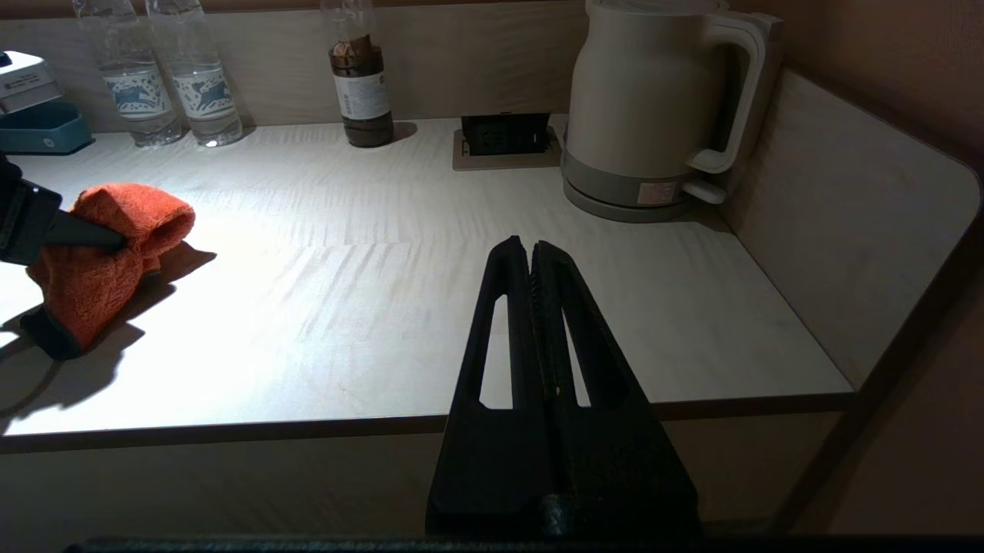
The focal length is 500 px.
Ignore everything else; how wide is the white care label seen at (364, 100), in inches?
2.4in
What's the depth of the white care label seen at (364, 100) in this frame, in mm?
616mm
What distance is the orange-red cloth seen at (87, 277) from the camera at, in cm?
37.5cm
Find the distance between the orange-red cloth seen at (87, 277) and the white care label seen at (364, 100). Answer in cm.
35.9cm
